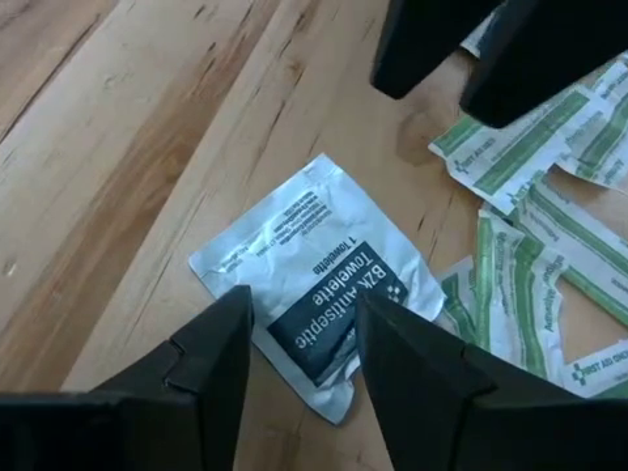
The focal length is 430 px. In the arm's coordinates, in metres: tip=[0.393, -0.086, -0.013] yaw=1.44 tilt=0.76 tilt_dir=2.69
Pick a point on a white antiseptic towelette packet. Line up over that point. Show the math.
White antiseptic towelette packet: pixel (309, 295)
Spot straight below the gripper: (302, 313)
Gap right in the image ~ -0.001 m
Gap up in the image ~ 0.004 m
Image right, in the arm's axes = (cos(yaw), sin(yaw)) = (cos(1.44), sin(1.44)) = (0.130, 0.991)
Image up, in the arm's axes = (-sin(yaw), cos(yaw)) = (-0.991, 0.130)
Move = gap right * image right + gap up * image up = -0.001 * (0.130, 0.991) + 0.004 * (-0.991, 0.130) = (-0.004, 0.000) m
New position = tip + move = (0.393, -0.086) + (-0.004, 0.000) = (0.389, -0.086) m
Length of the move = sqrt((-0.004)**2 + 0.000**2) = 0.004 m
Lined up to begin with (within 0.02 m)? 0.004 < 0.02, so yes
